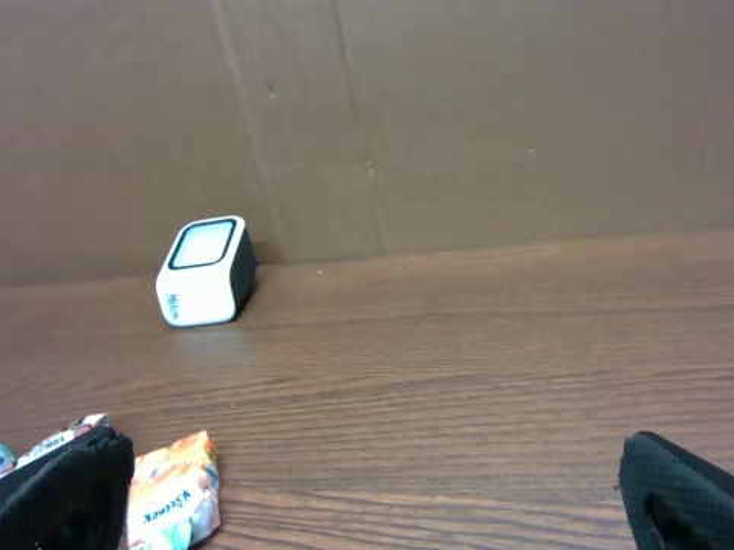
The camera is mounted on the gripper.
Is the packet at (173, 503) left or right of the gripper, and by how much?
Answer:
5 inches to the left
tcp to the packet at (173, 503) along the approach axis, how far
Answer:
6 inches
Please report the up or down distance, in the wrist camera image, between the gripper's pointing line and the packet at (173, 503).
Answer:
7 inches down
